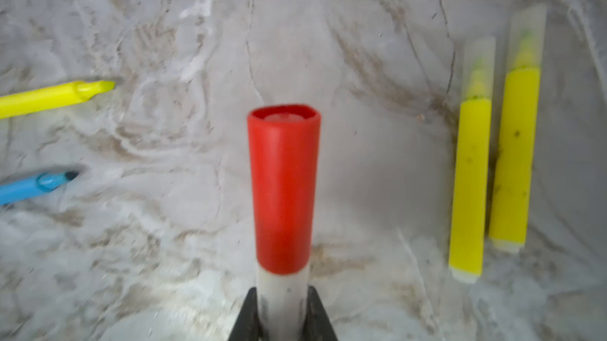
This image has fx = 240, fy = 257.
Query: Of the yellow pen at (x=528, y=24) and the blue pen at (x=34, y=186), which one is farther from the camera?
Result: blue pen
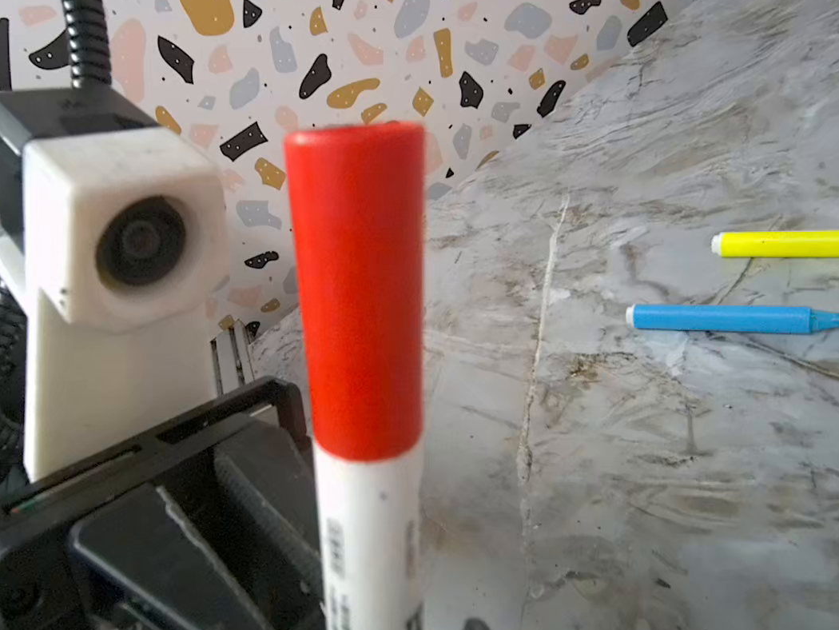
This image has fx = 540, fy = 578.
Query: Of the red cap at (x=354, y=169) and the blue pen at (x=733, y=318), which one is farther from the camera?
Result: blue pen
